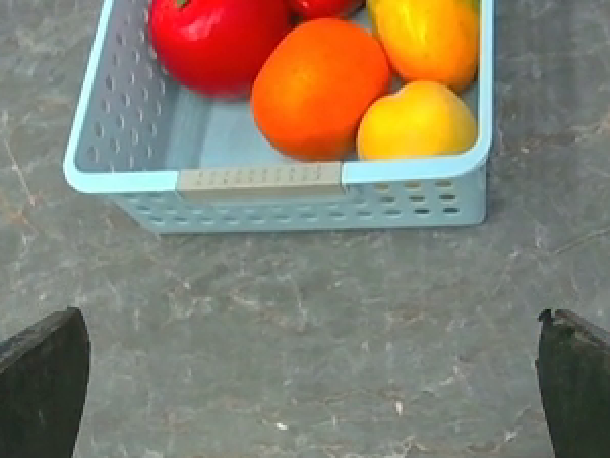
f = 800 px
### What's the z-distance of the blue basket from the camera? Use m. Format: JSON
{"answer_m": 0.35}

### will need to grip the food, how wide is it
Use m. Format: JSON
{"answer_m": 0.06}

### Estimate the distance from the camera to the food. Use m. Format: JSON
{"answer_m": 0.40}

